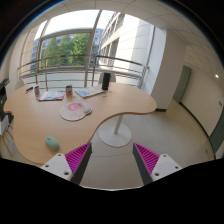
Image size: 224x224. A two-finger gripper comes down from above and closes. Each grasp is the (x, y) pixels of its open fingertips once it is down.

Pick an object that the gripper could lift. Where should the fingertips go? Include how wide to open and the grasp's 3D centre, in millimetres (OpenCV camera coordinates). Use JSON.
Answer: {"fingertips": [[47, 148], [56, 138]], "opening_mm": 78, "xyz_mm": [-309, 163, 347]}

